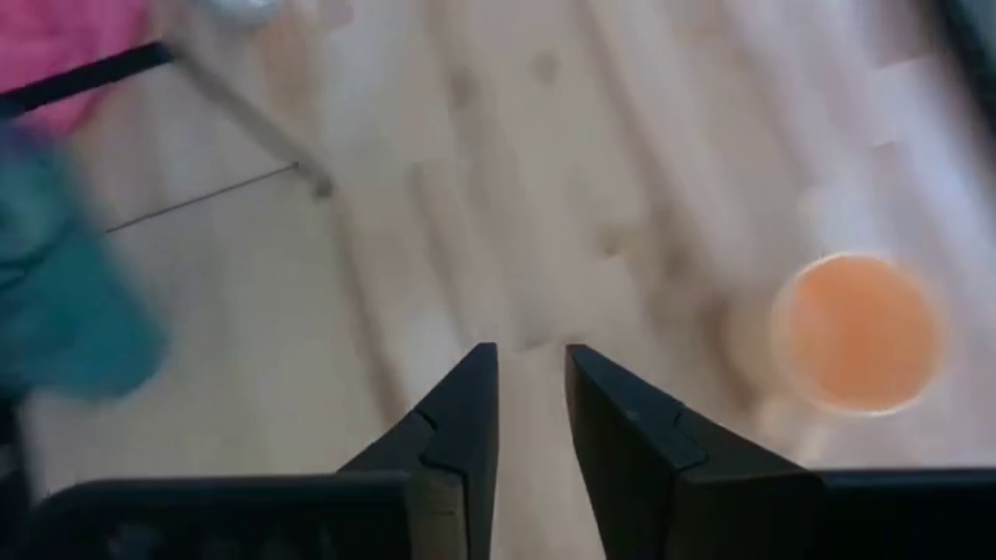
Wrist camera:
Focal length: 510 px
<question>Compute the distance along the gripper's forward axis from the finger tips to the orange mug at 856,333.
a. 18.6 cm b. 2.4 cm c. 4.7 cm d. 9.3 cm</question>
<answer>a</answer>
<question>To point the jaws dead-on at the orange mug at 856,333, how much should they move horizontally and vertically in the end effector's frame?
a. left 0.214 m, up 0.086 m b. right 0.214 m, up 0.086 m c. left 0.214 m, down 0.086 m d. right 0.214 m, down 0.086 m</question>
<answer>d</answer>
